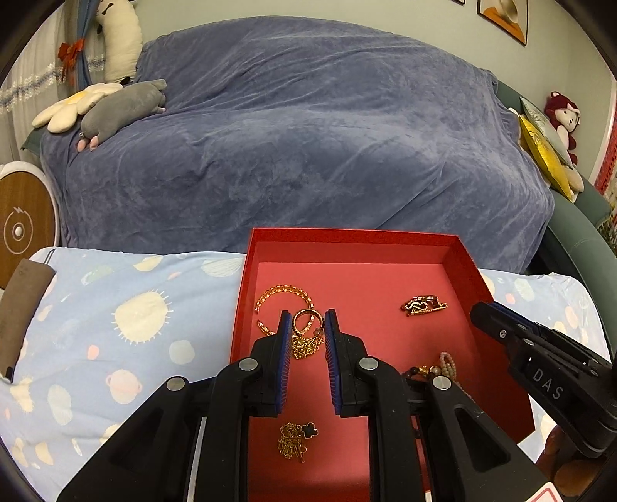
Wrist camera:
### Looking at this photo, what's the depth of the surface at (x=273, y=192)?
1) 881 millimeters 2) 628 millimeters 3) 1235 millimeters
2

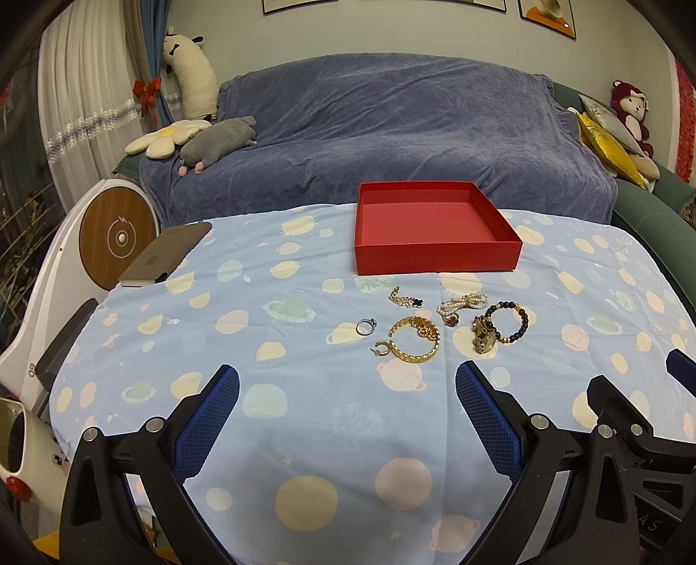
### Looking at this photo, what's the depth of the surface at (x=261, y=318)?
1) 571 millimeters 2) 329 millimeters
2

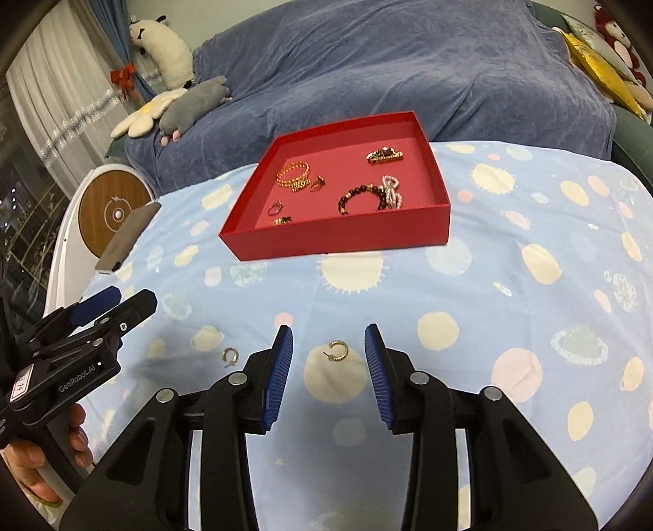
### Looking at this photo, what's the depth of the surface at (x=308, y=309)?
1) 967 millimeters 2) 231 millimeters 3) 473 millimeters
2

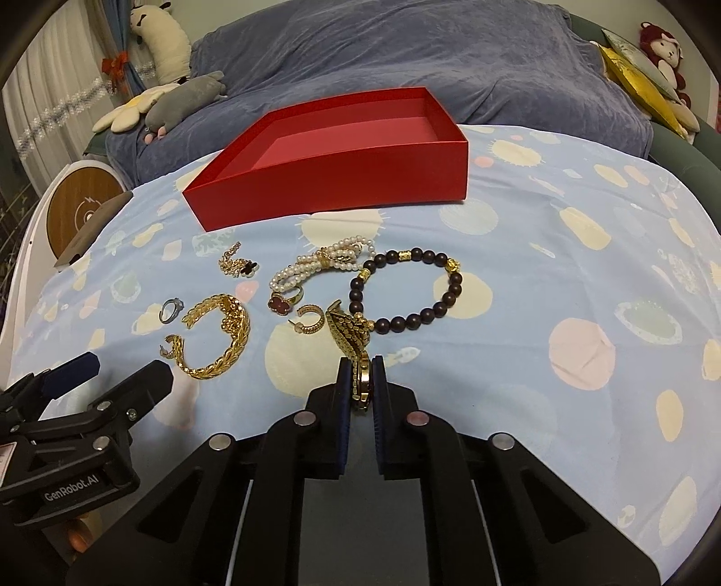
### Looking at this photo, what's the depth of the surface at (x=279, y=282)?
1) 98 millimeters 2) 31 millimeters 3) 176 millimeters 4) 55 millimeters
3

